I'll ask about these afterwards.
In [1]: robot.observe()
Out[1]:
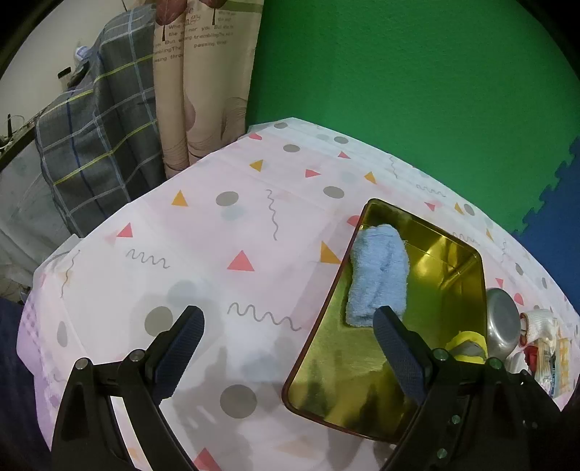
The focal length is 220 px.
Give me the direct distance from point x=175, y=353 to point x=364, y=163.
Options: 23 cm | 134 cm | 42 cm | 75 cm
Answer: 42 cm
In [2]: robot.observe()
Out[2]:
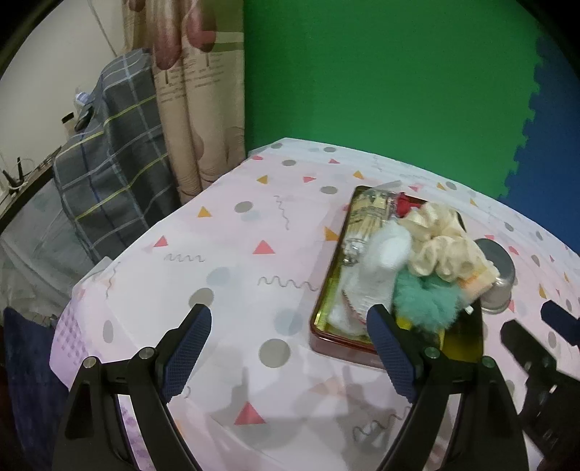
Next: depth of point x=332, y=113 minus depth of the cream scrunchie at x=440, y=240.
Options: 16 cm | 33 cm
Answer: 33 cm
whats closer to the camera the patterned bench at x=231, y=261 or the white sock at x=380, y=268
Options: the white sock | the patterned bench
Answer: the white sock
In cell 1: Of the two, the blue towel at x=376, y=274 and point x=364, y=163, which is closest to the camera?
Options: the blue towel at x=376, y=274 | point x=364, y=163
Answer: the blue towel at x=376, y=274
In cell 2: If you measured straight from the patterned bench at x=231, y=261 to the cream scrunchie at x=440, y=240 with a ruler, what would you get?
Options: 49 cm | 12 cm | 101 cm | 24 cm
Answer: 24 cm
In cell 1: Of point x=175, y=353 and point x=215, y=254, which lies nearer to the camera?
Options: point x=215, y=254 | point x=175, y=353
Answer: point x=175, y=353
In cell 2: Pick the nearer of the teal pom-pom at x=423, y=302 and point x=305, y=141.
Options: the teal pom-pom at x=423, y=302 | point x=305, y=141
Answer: the teal pom-pom at x=423, y=302
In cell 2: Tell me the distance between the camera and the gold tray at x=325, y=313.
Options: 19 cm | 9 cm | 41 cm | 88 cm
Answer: 19 cm
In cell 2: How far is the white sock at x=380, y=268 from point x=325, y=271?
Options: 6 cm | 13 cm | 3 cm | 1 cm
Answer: 13 cm
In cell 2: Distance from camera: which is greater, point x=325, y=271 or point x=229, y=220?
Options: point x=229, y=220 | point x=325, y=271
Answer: point x=229, y=220
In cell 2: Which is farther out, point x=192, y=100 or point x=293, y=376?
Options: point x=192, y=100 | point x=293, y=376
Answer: point x=192, y=100
